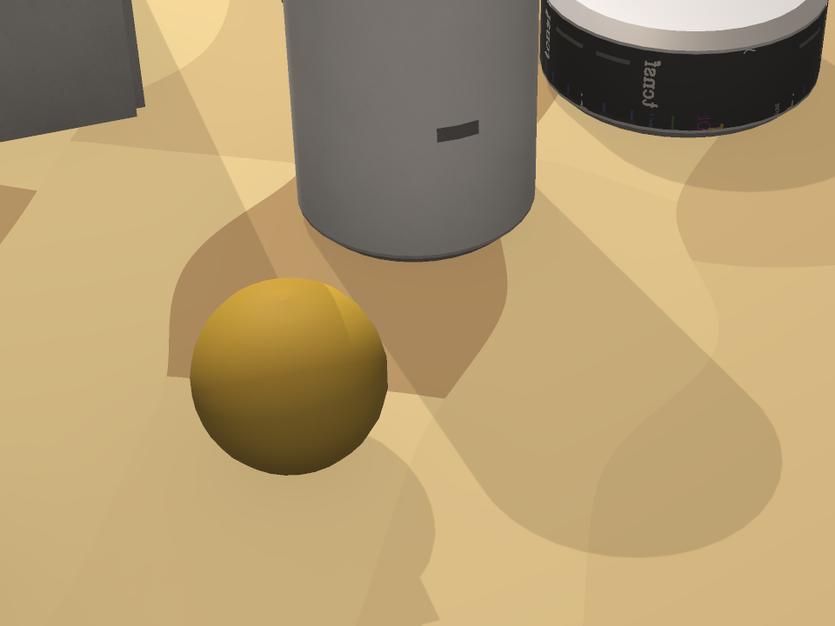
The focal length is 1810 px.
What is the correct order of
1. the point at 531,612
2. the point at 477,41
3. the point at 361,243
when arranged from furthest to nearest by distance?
the point at 361,243, the point at 477,41, the point at 531,612

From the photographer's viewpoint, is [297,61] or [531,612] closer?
[531,612]

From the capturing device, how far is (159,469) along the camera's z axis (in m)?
0.420

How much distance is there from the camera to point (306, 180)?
48.2cm

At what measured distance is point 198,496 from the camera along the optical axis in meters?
0.412

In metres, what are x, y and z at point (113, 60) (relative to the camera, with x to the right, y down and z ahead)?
(-0.089, -0.074, 0.532)

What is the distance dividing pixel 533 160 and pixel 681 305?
5.8 centimetres

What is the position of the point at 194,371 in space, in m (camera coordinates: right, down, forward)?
(-0.049, 0.013, 0.402)

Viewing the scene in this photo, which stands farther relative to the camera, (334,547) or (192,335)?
(192,335)

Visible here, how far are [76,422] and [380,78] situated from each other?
0.111m

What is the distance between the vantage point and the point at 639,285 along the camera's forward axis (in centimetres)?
47.2

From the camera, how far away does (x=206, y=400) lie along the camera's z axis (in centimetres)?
39.7

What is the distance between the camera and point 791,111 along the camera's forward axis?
1.770 feet

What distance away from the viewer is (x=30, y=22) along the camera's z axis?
517 millimetres

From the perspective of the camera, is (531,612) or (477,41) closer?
(531,612)

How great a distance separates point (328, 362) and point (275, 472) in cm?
3.1

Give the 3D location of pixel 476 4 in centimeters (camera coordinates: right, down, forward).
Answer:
(1.4, -7.4, 43.6)

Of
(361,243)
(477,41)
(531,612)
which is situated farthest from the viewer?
(361,243)

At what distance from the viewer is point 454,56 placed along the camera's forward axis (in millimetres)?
442

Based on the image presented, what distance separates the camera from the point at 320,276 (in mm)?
478

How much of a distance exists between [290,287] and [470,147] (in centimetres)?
8.1

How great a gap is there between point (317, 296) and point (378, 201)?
7.4cm

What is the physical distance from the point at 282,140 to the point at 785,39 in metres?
0.148
